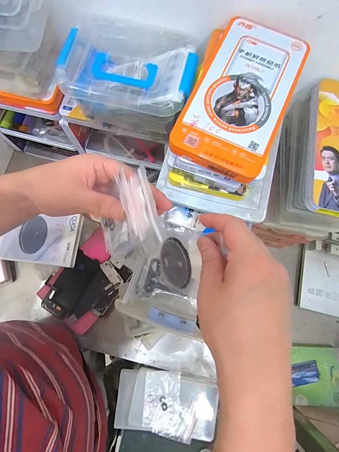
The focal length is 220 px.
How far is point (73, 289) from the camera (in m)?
0.481
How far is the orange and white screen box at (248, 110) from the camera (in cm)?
24.8
